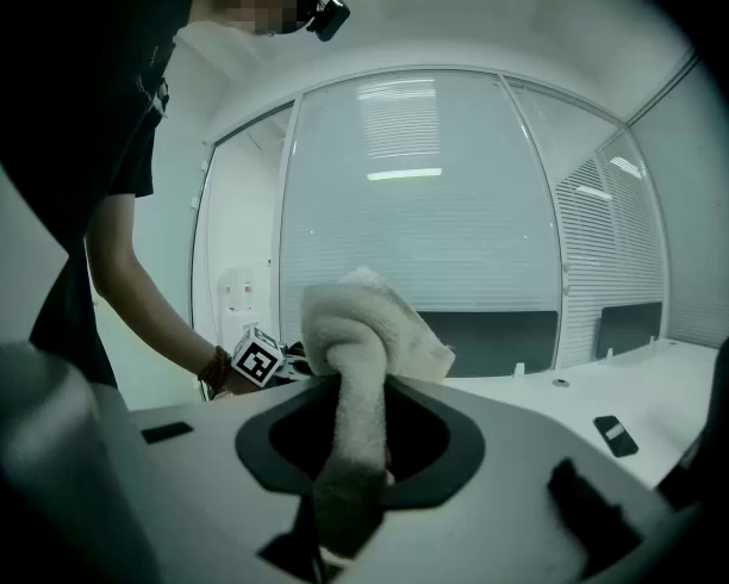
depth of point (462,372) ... 23.4 in
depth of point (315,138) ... 30.6 in
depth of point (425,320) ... 24.4 in
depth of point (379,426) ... 3.4 in
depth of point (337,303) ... 3.9 in
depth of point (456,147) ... 24.0 in
